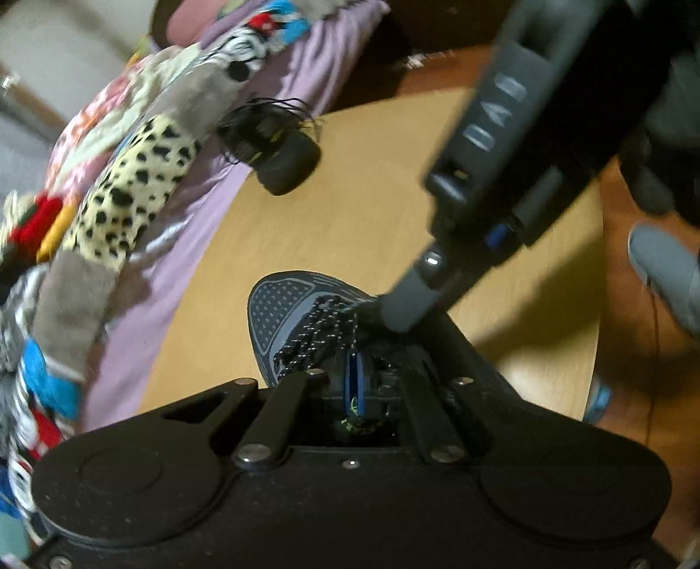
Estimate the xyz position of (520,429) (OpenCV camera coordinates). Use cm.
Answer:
(3.8, 3.3, 6.1)

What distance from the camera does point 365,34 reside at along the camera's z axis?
799 mm

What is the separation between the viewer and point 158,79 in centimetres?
104.4

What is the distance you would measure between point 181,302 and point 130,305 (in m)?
0.11

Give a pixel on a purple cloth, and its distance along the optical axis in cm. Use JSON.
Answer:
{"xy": [191, 226], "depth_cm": 52.2}

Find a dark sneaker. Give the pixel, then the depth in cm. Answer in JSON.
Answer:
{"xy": [280, 306], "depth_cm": 23.2}

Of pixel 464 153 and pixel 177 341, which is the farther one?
pixel 177 341

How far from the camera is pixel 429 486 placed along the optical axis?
4.8cm

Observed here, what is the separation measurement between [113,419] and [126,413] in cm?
3.0

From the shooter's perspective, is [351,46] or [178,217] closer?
[178,217]

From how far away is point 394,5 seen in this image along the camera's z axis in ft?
2.73

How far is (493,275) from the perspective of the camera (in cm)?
22.3

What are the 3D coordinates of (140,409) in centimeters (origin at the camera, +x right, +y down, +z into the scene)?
(-31.9, 19.2, 39.0)

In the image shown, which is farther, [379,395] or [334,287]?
[334,287]

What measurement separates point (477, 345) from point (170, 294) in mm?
471

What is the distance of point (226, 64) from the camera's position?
54.2cm

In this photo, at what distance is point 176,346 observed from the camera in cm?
39.8

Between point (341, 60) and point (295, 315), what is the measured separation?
0.80 m

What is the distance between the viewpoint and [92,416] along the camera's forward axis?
1.218 ft
